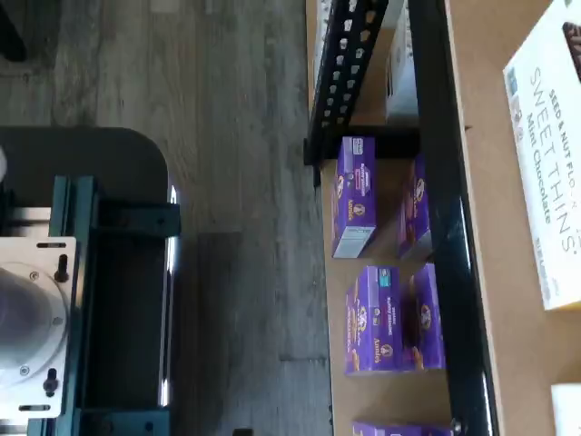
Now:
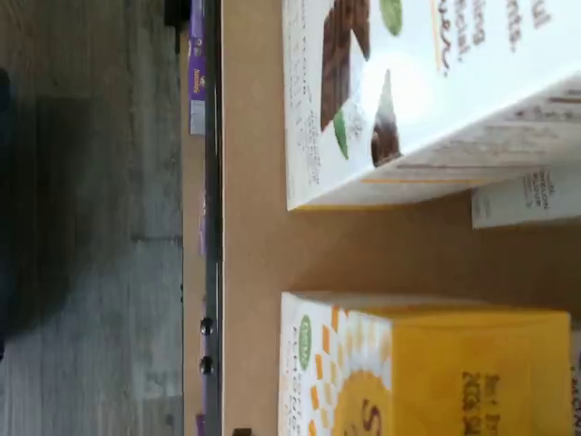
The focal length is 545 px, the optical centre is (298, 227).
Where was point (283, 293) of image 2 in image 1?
[554, 386]
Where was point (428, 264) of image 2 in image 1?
out of view
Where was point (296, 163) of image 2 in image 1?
[560, 267]
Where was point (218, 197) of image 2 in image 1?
[473, 301]
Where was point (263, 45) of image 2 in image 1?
[504, 173]
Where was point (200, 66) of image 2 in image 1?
[354, 197]
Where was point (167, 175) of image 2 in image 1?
[310, 297]
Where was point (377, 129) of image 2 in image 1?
out of view
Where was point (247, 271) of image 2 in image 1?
[515, 366]
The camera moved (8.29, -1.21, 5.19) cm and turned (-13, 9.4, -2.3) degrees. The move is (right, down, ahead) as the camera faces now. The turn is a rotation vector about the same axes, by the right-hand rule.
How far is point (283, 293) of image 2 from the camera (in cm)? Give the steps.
Same point in image 1: (554, 386)
Lens distortion: small
Without the rotation = (554, 386) rotated by (13, -9.4, 2.3) degrees = (441, 260)
Shift in x = 441 - 283 = 158 px
Pixels from centre = 441 - 298 = 143 px
Depth = (focal length · move right - pixels from centre · move ahead) / shift = (545 · 8.29 - 143 · 5.19) / 158 = (4518.05 - 742.17) / 158 = 3775.88 / 158 = 23.9 cm
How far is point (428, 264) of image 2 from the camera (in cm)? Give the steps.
Same point in image 1: out of view, so can't triangulate
Estimated depth ≈ 26.5 cm
